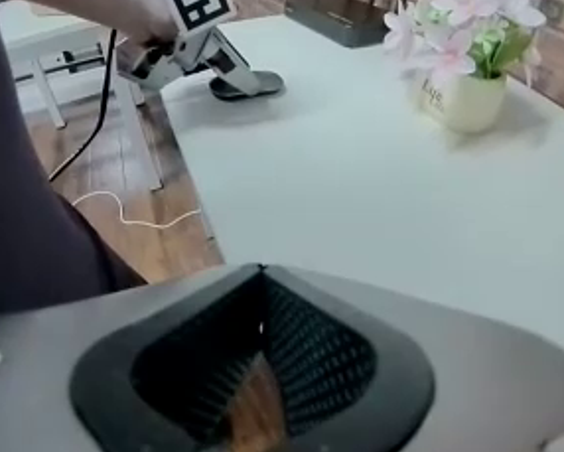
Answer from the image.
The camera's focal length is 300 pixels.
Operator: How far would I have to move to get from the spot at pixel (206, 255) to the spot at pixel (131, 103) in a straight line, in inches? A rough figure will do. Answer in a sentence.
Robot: The real-world distance between the spot at pixel (206, 255) and the spot at pixel (131, 103) is approximately 23 inches.
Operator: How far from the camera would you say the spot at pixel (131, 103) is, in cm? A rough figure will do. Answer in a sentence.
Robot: Relative to the camera, the spot at pixel (131, 103) sits at a depth of 85 centimeters.
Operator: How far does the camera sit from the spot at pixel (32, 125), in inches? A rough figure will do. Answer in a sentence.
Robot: The camera is separated from the spot at pixel (32, 125) by 57 inches.
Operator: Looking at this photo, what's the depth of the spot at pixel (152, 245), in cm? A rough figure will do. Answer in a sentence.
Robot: In this image, the depth of the spot at pixel (152, 245) is roughly 109 centimeters.
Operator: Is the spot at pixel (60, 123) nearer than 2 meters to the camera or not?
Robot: yes
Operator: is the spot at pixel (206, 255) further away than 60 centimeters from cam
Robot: yes
